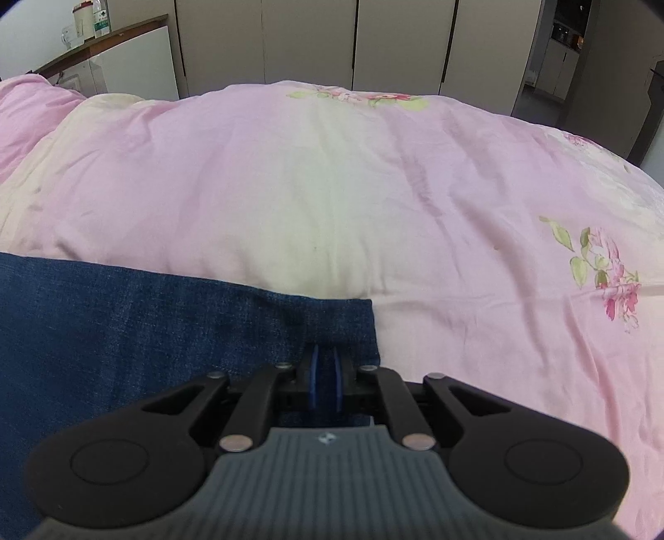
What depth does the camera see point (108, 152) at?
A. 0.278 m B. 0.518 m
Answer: A. 0.278 m
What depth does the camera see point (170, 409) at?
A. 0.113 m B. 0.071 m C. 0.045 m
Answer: B. 0.071 m
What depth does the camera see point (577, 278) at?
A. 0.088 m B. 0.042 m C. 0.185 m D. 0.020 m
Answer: C. 0.185 m
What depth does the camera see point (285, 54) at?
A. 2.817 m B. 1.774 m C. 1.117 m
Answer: C. 1.117 m
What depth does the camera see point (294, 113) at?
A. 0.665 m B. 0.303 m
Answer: B. 0.303 m
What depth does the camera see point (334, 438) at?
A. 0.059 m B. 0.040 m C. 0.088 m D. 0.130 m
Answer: A. 0.059 m
